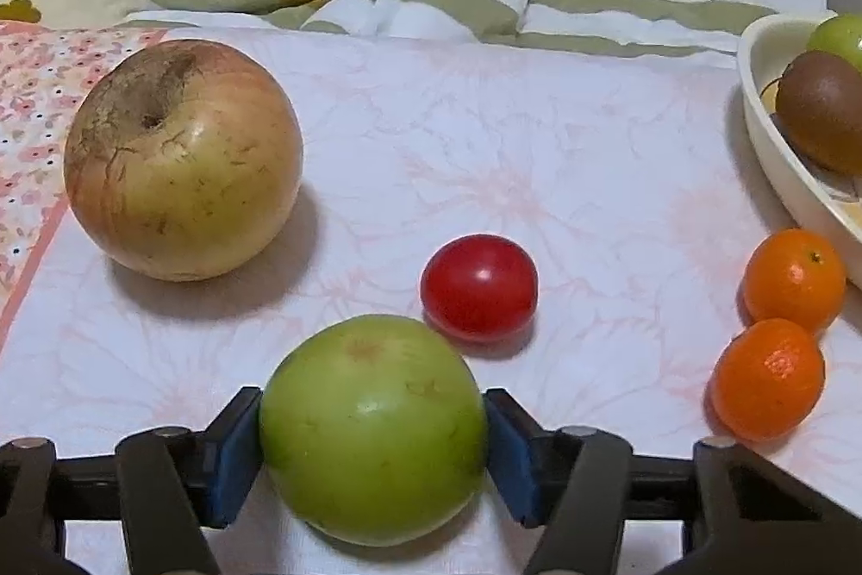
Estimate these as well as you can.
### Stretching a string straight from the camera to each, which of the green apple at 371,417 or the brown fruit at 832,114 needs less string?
the green apple

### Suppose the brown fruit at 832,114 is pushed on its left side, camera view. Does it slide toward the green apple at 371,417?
no

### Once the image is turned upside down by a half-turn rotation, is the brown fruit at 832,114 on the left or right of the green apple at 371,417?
left

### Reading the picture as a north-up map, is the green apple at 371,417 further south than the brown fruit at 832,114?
yes

